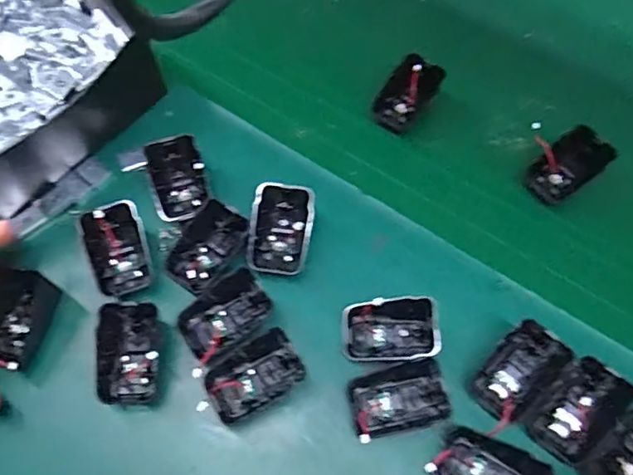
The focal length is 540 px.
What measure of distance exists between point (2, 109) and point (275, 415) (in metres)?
0.38

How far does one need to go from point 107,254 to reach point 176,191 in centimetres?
7.7

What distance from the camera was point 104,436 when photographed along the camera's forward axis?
0.38 metres

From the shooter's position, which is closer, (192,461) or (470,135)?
(192,461)

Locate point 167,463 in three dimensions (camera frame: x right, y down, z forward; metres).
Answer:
(-0.104, 0.158, 0.374)

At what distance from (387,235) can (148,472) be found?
25.6 cm

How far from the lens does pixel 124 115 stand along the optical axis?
474mm

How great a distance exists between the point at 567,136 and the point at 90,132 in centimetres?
41.0

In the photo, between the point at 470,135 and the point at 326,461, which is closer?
the point at 326,461

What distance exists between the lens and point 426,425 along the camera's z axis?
1.240ft

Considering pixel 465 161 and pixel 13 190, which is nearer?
pixel 13 190

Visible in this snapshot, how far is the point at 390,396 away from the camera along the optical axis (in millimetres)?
387

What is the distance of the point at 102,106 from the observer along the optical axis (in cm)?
43.9

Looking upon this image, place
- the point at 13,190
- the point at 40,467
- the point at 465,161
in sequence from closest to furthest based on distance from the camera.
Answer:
1. the point at 40,467
2. the point at 13,190
3. the point at 465,161

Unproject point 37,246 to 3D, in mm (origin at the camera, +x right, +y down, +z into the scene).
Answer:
(-240, 7, 461)

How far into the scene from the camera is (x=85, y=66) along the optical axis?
516mm

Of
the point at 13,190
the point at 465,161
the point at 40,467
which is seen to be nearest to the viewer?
the point at 40,467

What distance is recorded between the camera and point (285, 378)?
391mm

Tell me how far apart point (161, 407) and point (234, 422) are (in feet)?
0.18

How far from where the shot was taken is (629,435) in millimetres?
374

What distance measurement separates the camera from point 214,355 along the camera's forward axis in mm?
384

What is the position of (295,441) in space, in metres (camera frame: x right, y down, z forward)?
(-0.015, 0.144, 0.378)

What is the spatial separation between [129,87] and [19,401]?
0.26 m
